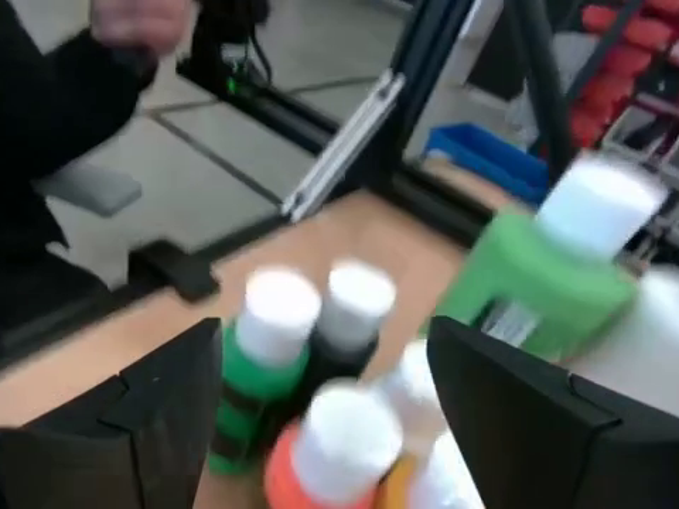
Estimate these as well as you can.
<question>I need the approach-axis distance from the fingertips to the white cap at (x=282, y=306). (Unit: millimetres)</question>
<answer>44</answer>
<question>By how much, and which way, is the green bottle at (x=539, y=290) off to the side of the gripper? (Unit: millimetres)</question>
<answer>right 73</answer>
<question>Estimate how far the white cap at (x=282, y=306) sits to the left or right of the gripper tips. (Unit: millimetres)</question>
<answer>left 10</answer>
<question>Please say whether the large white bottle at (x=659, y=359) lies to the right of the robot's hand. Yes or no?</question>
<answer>yes</answer>
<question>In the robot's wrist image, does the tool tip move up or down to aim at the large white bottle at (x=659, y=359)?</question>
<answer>down</answer>
